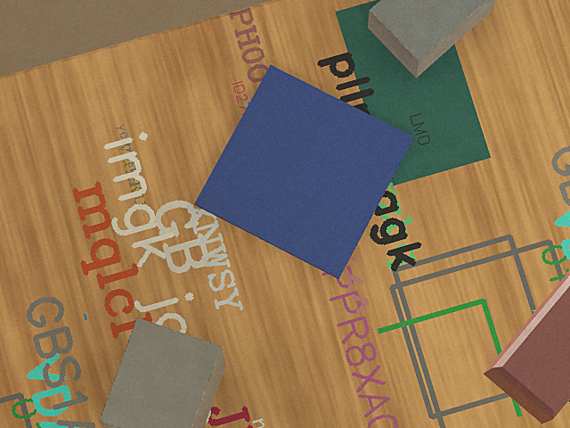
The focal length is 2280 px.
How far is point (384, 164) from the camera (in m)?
1.09
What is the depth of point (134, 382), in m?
1.01
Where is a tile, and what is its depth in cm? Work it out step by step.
Location: (304, 171)
Edge pixels: (232, 133), (375, 208)
Apparent span = sqrt((375 - 232)^2 + (208 - 133)^2) = 161 px
True span ≈ 7.8 cm
Distance = focal length * true span / apparent span = 2280 * 7.8 / 161 = 110.5 cm
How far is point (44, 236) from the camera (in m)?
1.09
